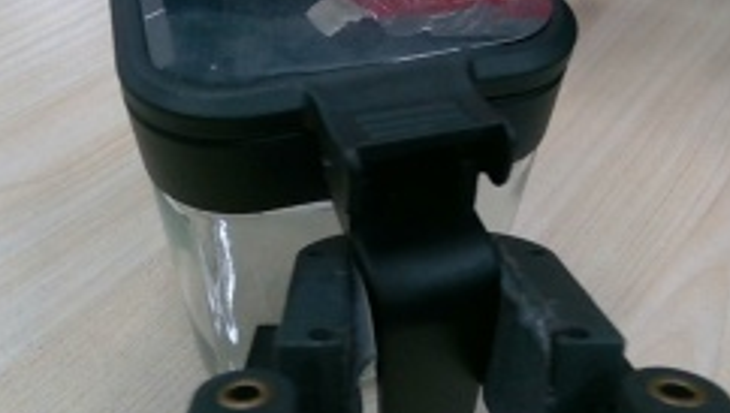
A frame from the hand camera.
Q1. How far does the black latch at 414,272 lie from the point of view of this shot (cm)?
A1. roughly 7.9cm

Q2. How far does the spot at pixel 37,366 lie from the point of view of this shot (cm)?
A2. roughly 15.9cm

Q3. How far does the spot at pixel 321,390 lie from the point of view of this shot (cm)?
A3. roughly 7.1cm

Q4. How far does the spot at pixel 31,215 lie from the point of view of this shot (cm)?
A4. roughly 19.4cm

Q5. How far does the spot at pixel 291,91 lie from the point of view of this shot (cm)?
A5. roughly 8.8cm

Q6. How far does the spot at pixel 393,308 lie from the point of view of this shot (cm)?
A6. roughly 7.8cm

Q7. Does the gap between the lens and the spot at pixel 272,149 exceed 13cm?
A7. no

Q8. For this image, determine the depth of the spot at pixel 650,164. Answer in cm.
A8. roughly 21.9cm

